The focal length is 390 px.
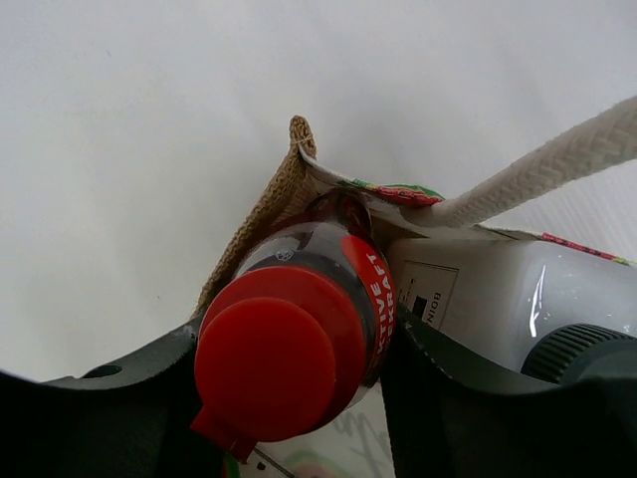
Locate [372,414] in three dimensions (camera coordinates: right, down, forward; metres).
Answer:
(0.030, 0.095, 0.214)

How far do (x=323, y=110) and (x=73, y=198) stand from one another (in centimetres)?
19.2

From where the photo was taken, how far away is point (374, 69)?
0.906 feet

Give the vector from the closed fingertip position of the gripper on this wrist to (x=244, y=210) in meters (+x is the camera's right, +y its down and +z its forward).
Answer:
(-0.049, -0.043, 0.128)

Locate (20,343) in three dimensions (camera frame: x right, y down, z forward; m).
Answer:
(-0.216, 0.073, 0.280)

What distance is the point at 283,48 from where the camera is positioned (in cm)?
27.8

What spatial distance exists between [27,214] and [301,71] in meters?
0.224

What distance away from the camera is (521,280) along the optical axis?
113 millimetres

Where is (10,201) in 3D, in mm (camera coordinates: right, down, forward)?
(-225, -30, 281)

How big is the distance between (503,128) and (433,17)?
9.4cm

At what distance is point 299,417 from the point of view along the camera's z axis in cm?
7.0

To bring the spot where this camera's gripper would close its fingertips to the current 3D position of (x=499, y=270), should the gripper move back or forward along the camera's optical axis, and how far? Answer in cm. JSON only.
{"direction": "back", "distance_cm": 2.8}

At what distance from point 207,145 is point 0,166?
154 millimetres

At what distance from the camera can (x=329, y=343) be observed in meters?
0.070

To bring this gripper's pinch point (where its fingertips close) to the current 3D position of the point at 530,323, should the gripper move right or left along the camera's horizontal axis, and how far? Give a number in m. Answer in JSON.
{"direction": "right", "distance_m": 0.063}

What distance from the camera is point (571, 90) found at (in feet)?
0.897

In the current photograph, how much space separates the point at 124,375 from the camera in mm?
70

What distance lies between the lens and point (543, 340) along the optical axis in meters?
0.107

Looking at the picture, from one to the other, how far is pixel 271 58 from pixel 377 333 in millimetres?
246

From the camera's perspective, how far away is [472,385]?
6.5 cm

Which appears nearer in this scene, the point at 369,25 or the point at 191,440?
the point at 191,440

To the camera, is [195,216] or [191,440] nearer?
[191,440]

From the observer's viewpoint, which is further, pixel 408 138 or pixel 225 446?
pixel 408 138

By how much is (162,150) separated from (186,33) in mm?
87

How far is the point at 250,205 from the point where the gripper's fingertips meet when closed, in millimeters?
143
